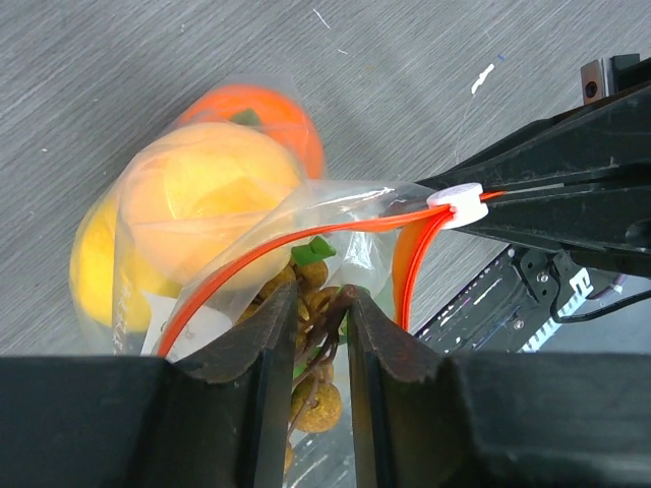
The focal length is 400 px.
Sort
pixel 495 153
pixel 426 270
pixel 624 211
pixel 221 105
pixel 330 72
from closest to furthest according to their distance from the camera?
pixel 624 211
pixel 495 153
pixel 221 105
pixel 330 72
pixel 426 270

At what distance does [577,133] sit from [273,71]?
0.228 meters

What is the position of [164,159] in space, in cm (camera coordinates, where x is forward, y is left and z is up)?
(16.4, 6.7, 3.6)

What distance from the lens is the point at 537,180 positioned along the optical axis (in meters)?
0.112

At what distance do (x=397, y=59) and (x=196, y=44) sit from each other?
15.2cm

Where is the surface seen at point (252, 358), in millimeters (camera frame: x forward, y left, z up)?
(80, 15, -23)

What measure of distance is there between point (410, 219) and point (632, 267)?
8.3 centimetres

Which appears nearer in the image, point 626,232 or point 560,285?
point 626,232

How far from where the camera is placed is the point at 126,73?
0.254m

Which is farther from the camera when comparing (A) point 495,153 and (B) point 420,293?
(B) point 420,293

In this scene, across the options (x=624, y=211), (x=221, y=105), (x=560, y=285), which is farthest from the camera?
(x=560, y=285)

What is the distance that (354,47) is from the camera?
300 millimetres

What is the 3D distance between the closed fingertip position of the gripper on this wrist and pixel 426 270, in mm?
238

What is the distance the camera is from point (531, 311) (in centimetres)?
42.1

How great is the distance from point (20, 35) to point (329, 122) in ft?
0.649

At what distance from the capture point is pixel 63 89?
24.4 centimetres

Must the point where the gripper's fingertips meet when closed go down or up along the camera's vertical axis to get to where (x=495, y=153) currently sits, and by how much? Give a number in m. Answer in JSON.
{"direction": "up", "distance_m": 0.053}

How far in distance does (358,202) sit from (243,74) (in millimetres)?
191

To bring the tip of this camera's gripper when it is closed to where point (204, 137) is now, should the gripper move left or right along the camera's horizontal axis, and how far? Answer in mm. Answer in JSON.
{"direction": "left", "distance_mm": 49}

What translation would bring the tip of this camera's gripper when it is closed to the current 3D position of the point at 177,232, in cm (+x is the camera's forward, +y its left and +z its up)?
(0.8, 5.6, 2.2)

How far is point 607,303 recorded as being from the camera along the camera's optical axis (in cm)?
46.7

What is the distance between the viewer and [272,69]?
283mm

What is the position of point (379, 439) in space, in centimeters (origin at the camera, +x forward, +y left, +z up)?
(6.2, -0.9, -3.0)

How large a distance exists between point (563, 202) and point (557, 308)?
0.379 metres

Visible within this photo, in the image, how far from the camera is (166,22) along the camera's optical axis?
25.5 centimetres

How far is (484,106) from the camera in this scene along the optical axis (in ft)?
1.150
